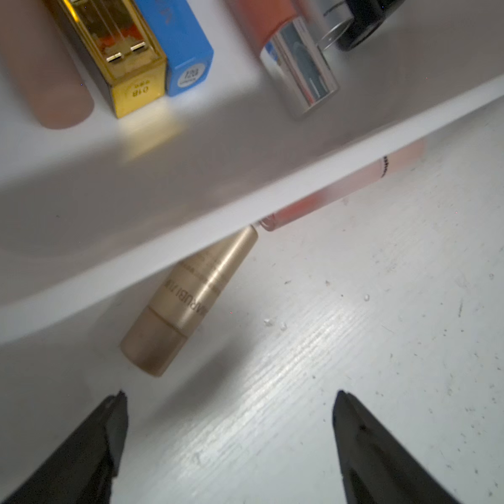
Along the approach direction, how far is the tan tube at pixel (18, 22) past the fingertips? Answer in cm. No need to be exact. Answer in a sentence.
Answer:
Along where the gripper points, the separation between its tips and the tan tube at pixel (18, 22) is 5 cm.
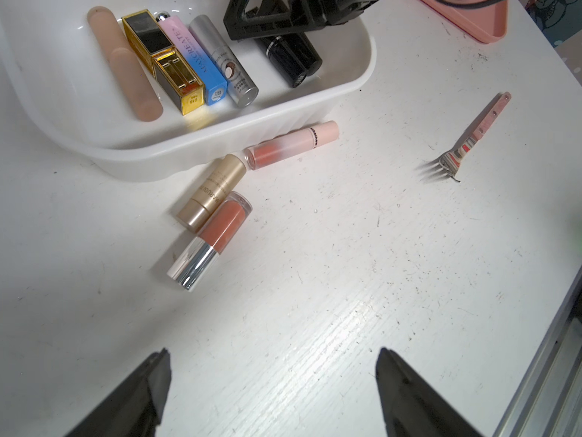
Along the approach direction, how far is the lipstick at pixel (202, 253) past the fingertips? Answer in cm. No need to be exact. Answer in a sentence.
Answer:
Along where the gripper points, the separation between its tips and the lipstick at pixel (202, 253) is 9 cm.
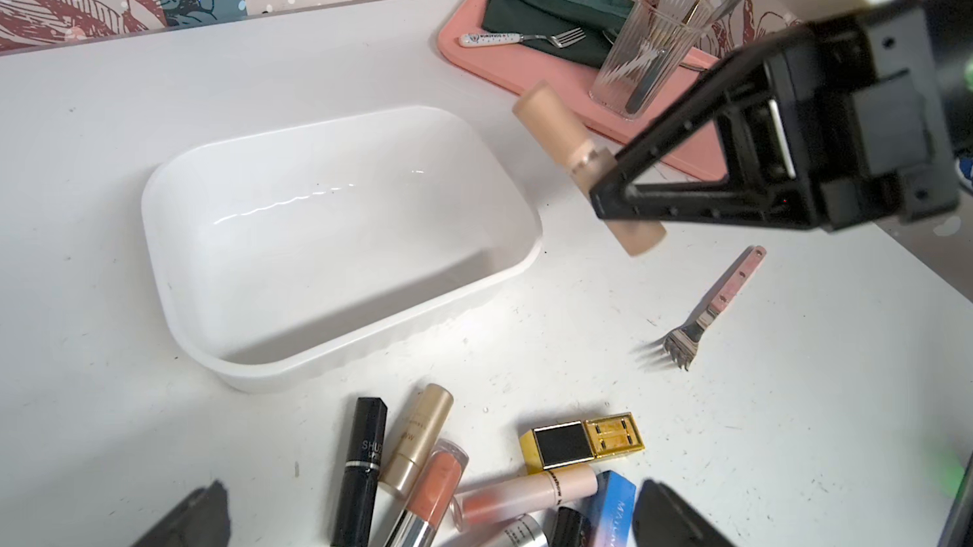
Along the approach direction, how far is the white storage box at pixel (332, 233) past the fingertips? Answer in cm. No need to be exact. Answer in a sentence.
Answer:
Along where the gripper points, the separation between its tips and the white storage box at pixel (332, 233) is 26 cm.
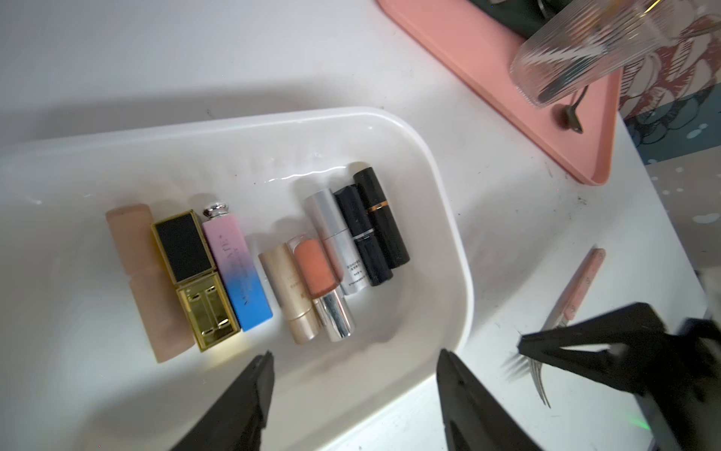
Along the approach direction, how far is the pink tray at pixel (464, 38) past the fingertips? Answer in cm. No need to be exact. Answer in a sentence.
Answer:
Along where the gripper points, the separation between its tips and the pink tray at pixel (464, 38) is 29 cm.
